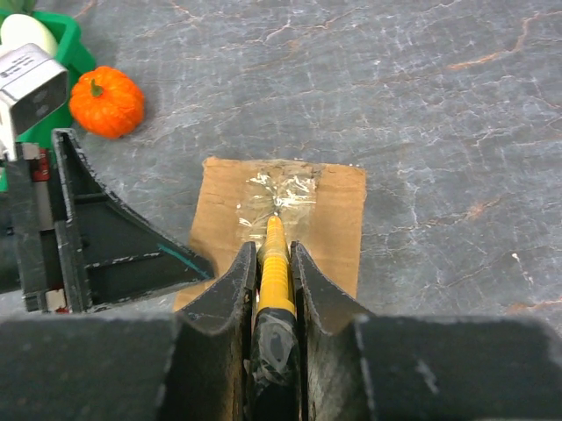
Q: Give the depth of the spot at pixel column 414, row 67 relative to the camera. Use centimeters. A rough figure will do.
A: 39 centimeters.
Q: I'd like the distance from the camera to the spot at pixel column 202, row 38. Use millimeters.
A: 437 millimeters.
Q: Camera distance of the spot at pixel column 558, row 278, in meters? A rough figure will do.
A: 0.32 meters.
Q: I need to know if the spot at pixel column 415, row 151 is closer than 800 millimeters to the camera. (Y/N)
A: Y.
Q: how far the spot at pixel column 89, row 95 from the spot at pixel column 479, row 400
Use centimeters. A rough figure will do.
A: 44 centimeters.
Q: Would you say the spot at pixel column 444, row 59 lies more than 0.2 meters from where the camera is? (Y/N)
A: Y.
